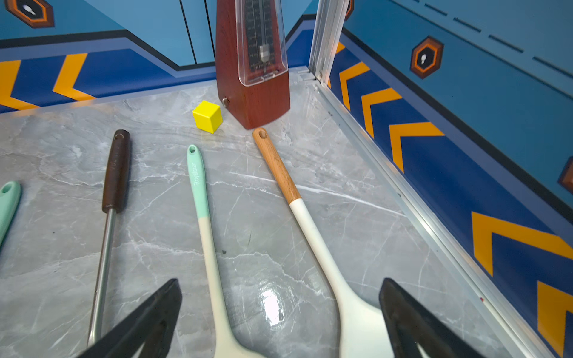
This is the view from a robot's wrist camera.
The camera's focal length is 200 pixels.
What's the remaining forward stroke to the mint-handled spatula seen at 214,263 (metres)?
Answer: The mint-handled spatula seen at 214,263 is 0.078 m ahead.
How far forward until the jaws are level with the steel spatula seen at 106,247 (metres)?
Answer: Around 0.082 m forward.
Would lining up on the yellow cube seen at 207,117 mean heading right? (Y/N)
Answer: N
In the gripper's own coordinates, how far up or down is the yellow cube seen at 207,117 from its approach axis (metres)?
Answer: The up/down move of the end effector in its own frame that lines it up with the yellow cube seen at 207,117 is 0.028 m up.
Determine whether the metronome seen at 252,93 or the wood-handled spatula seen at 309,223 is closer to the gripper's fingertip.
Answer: Go with the wood-handled spatula.
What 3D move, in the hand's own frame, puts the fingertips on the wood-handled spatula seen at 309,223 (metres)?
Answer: It's 0.031 m to the right, 0.057 m down and 0.116 m forward in the gripper's frame.
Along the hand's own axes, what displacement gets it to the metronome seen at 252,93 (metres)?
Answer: Using the gripper's own axes, the move from the fingertips to the metronome seen at 252,93 is 0.041 m to the left, 0.057 m up and 0.239 m forward.
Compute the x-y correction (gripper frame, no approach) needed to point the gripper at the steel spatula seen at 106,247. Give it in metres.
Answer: The sideways and vertical offset from the gripper's axis to the steel spatula seen at 106,247 is 0.172 m to the left and 0.060 m down.
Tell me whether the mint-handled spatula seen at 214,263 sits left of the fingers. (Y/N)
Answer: Y
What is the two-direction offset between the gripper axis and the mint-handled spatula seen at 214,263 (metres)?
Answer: In the gripper's own frame, pointing the fingers straight at the mint-handled spatula seen at 214,263 calls for a shift of 0.067 m to the left and 0.074 m down.
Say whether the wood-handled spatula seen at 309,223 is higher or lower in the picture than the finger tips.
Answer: The wood-handled spatula seen at 309,223 is higher in the picture.
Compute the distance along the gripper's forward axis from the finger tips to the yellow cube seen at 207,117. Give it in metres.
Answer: 0.228 m more.
